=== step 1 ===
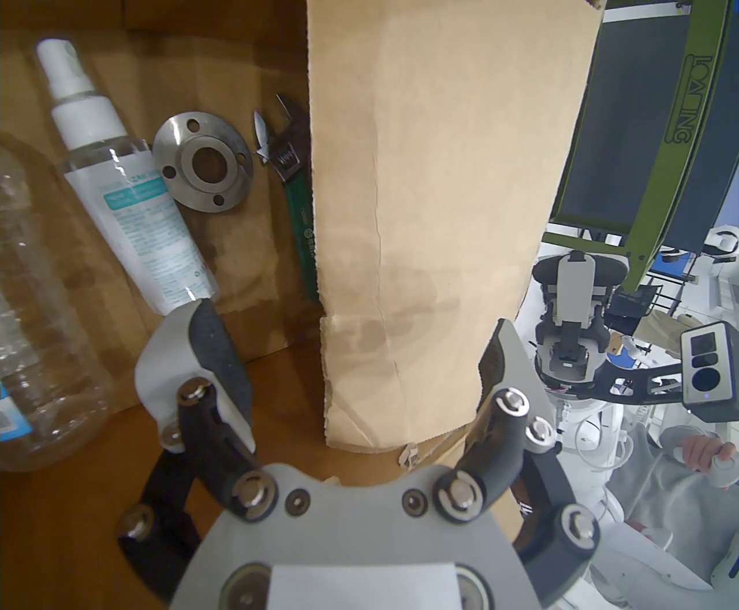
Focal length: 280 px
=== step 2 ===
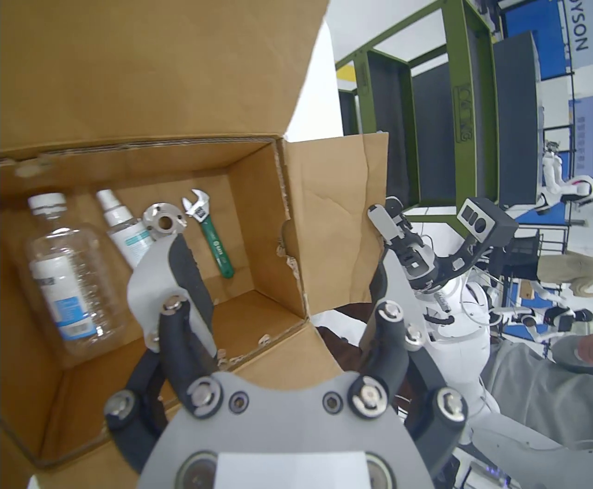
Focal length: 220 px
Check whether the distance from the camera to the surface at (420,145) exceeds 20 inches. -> Yes
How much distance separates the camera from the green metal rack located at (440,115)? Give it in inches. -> 41.7 inches
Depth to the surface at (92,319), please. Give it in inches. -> 10.1 inches
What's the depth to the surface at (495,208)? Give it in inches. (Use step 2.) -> 10.2 inches
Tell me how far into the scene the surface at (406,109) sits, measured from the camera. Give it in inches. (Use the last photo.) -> 40.0 inches
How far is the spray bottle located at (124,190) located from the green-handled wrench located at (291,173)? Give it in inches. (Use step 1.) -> 4.1 inches
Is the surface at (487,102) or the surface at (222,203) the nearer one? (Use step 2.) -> The surface at (222,203)
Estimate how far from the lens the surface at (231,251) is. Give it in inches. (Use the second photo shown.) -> 15.3 inches
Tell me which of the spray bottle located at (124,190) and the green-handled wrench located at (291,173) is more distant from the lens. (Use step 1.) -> The green-handled wrench
